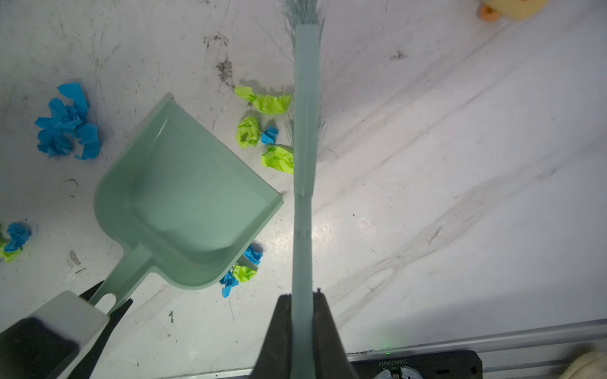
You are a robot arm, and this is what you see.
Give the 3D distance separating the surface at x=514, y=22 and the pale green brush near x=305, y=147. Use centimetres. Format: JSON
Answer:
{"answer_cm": 22.7}
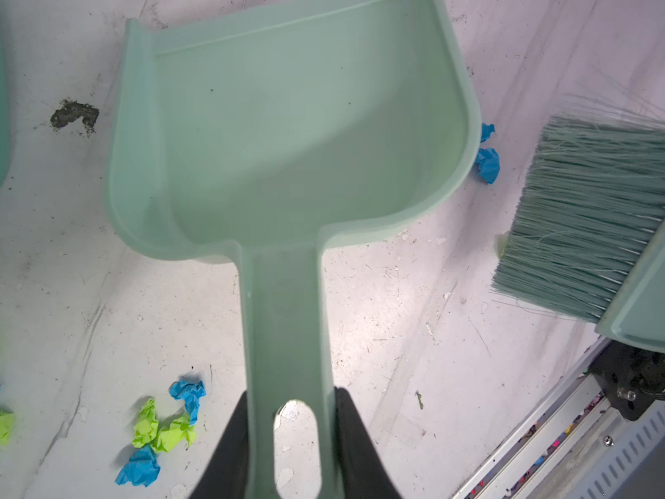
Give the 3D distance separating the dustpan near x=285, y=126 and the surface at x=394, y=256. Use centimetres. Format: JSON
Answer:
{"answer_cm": 15.9}
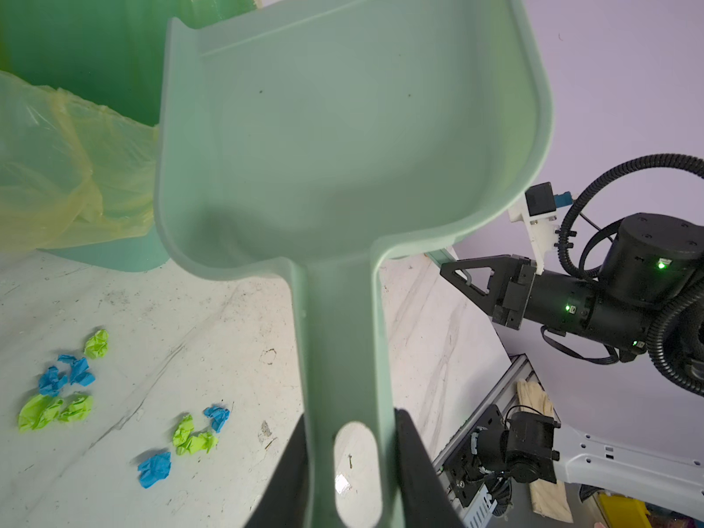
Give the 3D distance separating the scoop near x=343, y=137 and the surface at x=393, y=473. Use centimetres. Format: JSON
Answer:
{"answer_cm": 12.2}
